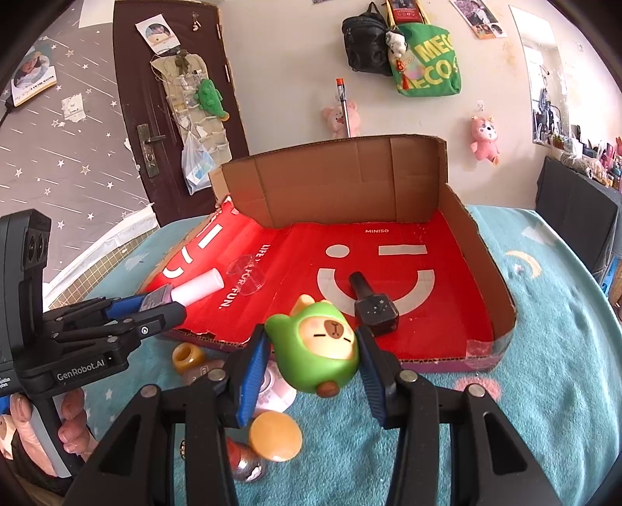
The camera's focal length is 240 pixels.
<question>Between point (471, 256) and point (233, 206), which is at greater depth?</question>
<answer>It's point (233, 206).</answer>
<question>In terms of distance to the camera, which is greater: point (512, 229) or point (374, 75)?</question>
<answer>The farther one is point (374, 75).</answer>
<question>Depth estimate for point (259, 356), please. Roughly is fine.</question>
<answer>It's 10 cm away.</answer>
<question>Which is closer: point (175, 92), point (216, 99)?</question>
<answer>Point (175, 92) is nearer the lens.</answer>
<question>If you stretched a string from point (259, 356) straight to point (175, 92), how long would it be? Roughly is fine.</question>
<answer>About 130 cm, straight-line.</answer>
